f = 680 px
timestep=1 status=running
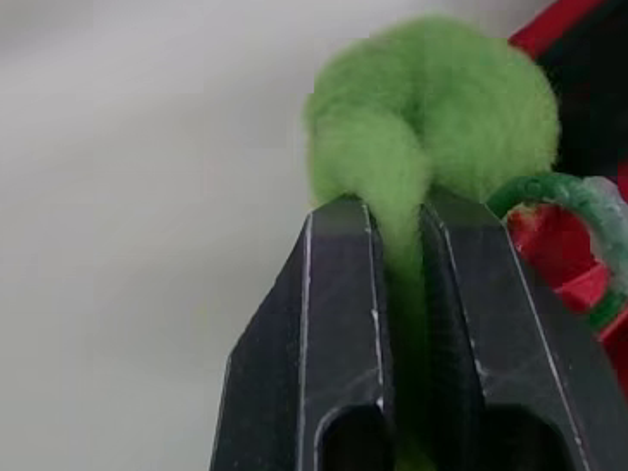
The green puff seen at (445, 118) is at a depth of 10 centimeters.
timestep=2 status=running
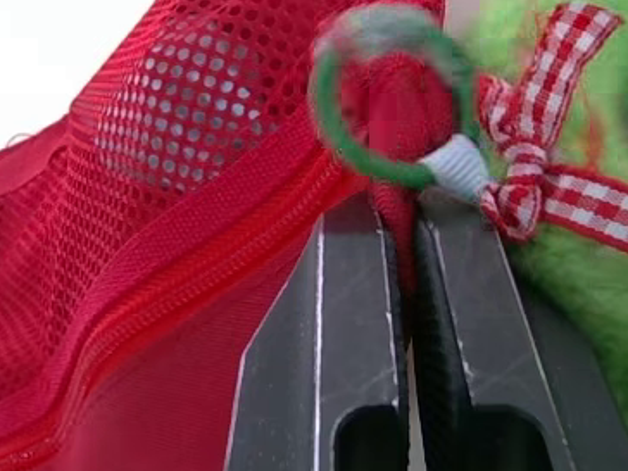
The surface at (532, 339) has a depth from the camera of 6 centimeters.
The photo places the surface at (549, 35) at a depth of 8 centimeters.
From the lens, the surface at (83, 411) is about 14 centimeters away.
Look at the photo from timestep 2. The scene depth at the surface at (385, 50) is 9 centimeters.
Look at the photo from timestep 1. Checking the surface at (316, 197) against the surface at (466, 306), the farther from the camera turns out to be the surface at (316, 197).
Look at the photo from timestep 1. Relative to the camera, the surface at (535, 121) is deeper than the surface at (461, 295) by 3 centimeters.
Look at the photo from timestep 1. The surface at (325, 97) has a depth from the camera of 11 centimeters.
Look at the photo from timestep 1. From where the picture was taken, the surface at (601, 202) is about 9 centimeters away.
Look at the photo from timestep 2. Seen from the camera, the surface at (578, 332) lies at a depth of 7 centimeters.
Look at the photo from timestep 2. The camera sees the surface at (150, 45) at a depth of 15 centimeters.
